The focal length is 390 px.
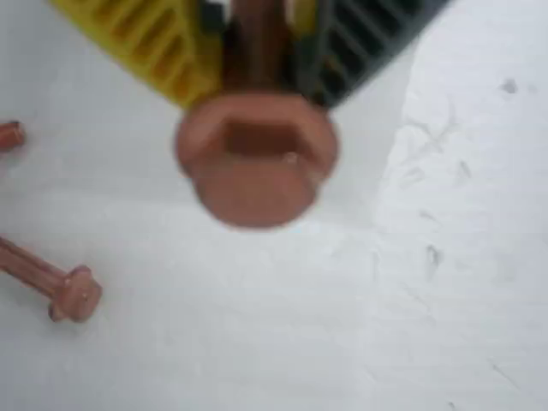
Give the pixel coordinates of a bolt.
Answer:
(255,163)

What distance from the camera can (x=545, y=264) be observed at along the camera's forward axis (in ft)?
0.886
